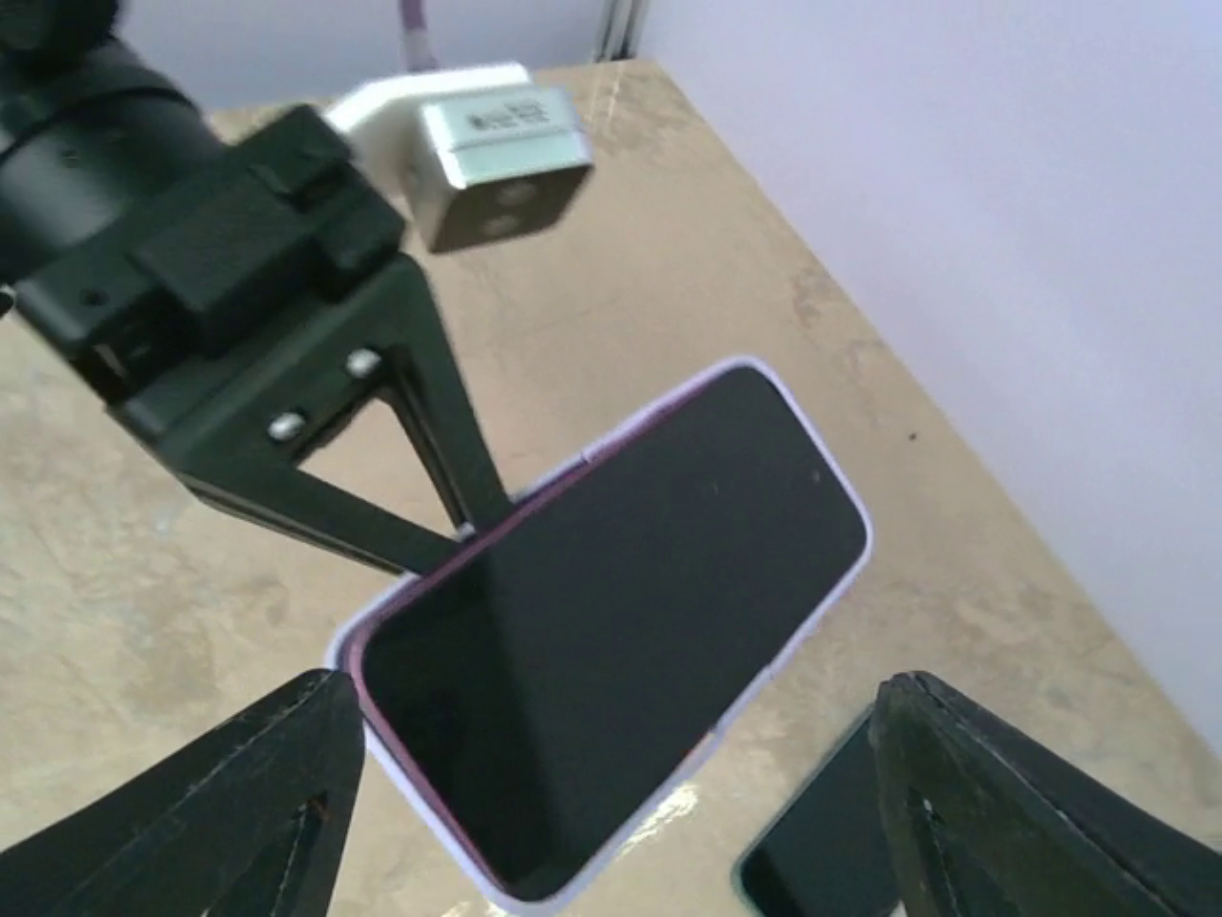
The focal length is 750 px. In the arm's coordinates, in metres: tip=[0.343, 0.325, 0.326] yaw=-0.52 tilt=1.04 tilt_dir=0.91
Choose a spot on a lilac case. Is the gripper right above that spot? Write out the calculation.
Lilac case: at (417, 793)
Going straight down, the gripper lands at: (530, 798)
Offset right in the picture ≈ -0.024 m
Offset up in the picture ≈ -0.001 m
Picture right, in the arm's axes = (cos(yaw), sin(yaw)) = (cos(-0.52), sin(-0.52)) = (0.868, -0.497)
Picture up, in the arm's axes = (-sin(yaw), cos(yaw)) = (0.497, 0.868)
Move = offset right × picture right + offset up × picture up = -0.024 × (0.868, -0.497) + (-0.001) × (0.497, 0.868) = (-0.021, 0.011) m
Target = tip + move = (0.343, 0.325) + (-0.021, 0.011) = (0.322, 0.336) m
Length of the move = √((-0.021)² + 0.011²) = 0.024 m
Lined up (within 0.02 m)? 0.024 ≥ 0.02, so no
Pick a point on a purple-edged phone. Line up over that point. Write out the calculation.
Purple-edged phone: at (545, 679)
Going straight down, the gripper lands at: (530, 798)
Offset right in the picture ≈ 0.001 m
Offset up in the picture ≈ 0.025 m
Picture right, in the arm's axes = (cos(yaw), sin(yaw)) = (cos(-0.52), sin(-0.52)) = (0.868, -0.497)
Picture up, in the arm's axes = (-sin(yaw), cos(yaw)) = (0.497, 0.868)
Move = offset right × picture right + offset up × picture up = 0.001 × (0.868, -0.497) + 0.025 × (0.497, 0.868) = (0.013, 0.021) m
Target = tip + move = (0.343, 0.325) + (0.013, 0.021) = (0.356, 0.346) m
Length of the move = √(0.013² + 0.021²) = 0.025 m
Lined up before moving (within 0.02 m)? 0.025 ≥ 0.02, so no
